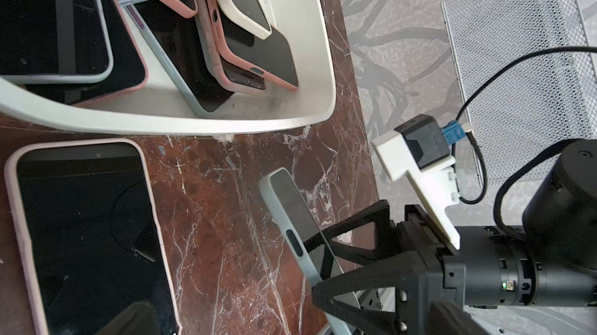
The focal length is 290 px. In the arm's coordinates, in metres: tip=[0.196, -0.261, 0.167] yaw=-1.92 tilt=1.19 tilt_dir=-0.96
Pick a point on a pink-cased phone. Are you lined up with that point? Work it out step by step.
Pink-cased phone: pixel (11, 181)
Where the gripper would land if it went straight down: (95, 301)
Offset right in the picture ~ -0.055 m
Offset up in the picture ~ 0.057 m
Picture right, in the arm's axes = (cos(yaw), sin(yaw)) = (cos(-1.92), sin(-1.92)) = (-0.342, -0.940)
Picture up, in the arm's axes = (-sin(yaw), cos(yaw)) = (0.940, -0.342)
Move = offset right * picture right + offset up * picture up = -0.055 * (-0.342, -0.940) + 0.057 * (0.940, -0.342) = (0.072, 0.032) m
Target = tip + move = (0.196, -0.261) + (0.072, 0.032) = (0.268, -0.229) m
Length of the move = sqrt(0.072**2 + 0.032**2) = 0.079 m
Lined up (within 0.02 m)? 0.079 >= 0.02, so no
